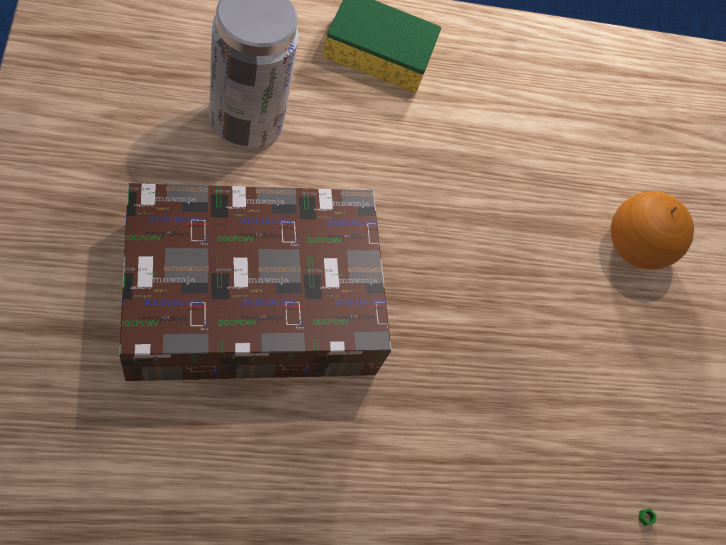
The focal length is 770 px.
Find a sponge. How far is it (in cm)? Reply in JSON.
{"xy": [381, 42], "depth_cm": 81.6}
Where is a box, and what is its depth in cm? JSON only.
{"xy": [251, 283], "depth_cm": 63.3}
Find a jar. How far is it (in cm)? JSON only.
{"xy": [252, 69], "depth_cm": 66.0}
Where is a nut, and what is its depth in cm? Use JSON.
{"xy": [651, 515], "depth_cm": 67.7}
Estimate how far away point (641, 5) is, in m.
2.41
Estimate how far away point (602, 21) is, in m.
2.34
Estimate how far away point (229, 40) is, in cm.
64.2
